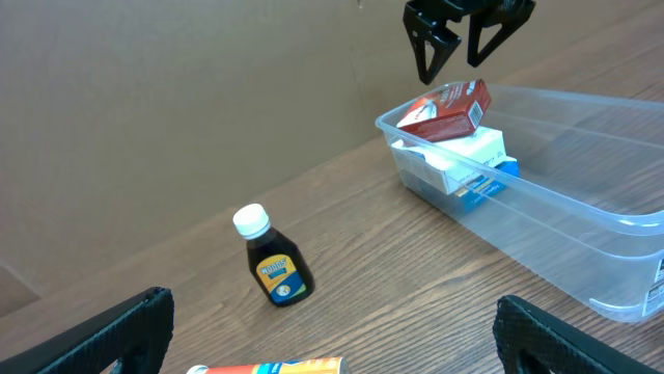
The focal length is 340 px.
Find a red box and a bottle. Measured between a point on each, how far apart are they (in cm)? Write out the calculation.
Red box: pixel (443, 115), depth ≈ 35.1 cm
Bottle: pixel (280, 270), depth ≈ 32.6 cm
Difference in the image plane ≈ 22.7 cm
Depth difference = 35.1 - 32.6 = 2.5 cm
Straight-line distance = √(difference in the image plane² + depth difference²) = √(22.7² + 2.5²) = 22.8 cm
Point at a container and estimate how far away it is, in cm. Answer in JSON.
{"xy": [573, 219], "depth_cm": 20.7}
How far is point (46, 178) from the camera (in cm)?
51.0
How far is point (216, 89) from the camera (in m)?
0.532
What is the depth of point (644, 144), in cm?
28.3
